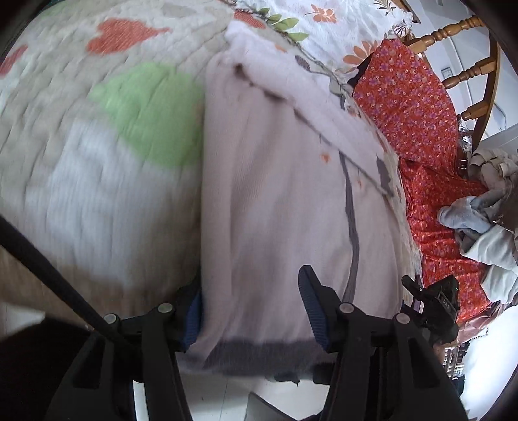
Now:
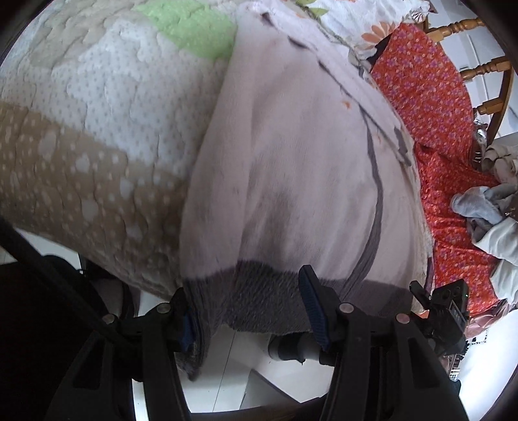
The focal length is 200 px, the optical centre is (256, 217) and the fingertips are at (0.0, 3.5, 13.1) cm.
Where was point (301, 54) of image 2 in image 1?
[277, 110]
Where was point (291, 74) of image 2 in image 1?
[267, 142]
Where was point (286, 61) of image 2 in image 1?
[260, 130]
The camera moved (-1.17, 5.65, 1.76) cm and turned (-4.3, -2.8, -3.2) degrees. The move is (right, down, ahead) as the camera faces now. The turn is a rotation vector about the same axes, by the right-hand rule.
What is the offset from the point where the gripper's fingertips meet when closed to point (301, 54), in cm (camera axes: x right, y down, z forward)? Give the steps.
Match in image 1: (277, 110)
Lens distortion: too large to triangulate
Estimated depth ≈ 17.4 cm
Right of the camera ≈ 5.3 cm
Down from the camera ≈ -19.3 cm
Offset = (right, down, depth) − fingertips = (5.3, -19.3, 17.4) − (0.0, 3.5, 13.1) = (5.3, -22.8, 4.3) cm
Would closing now pinch that exact spot? no
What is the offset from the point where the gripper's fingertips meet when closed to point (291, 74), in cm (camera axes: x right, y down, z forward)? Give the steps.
Match in image 1: (267, 142)
Lens distortion: too large to triangulate
Estimated depth ≈ 14.2 cm
Right of the camera ≈ 3.1 cm
Down from the camera ≈ -12.6 cm
Offset = (right, down, depth) − fingertips = (3.1, -12.6, 14.2) − (0.0, 3.5, 13.1) = (3.1, -16.1, 1.1) cm
Would closing now pinch that exact spot? no
